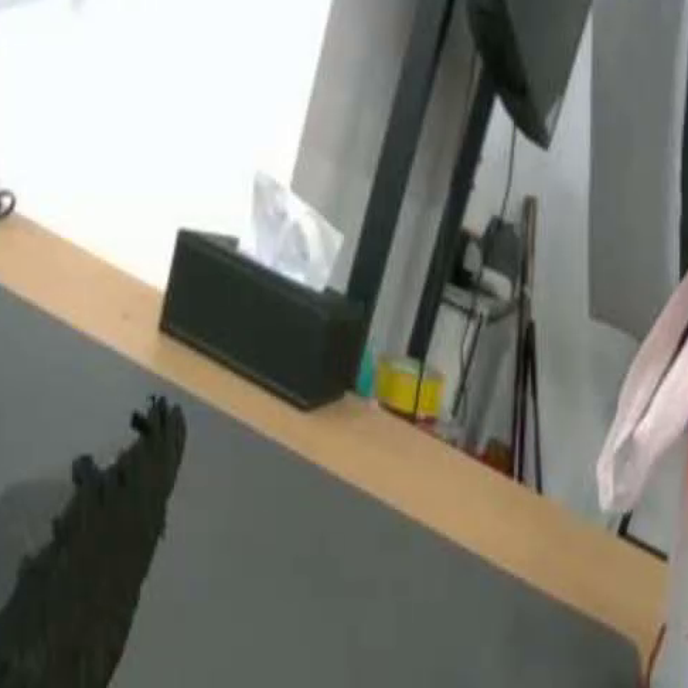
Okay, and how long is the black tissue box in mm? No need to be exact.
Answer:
237 mm
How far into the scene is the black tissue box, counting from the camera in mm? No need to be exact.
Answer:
757 mm
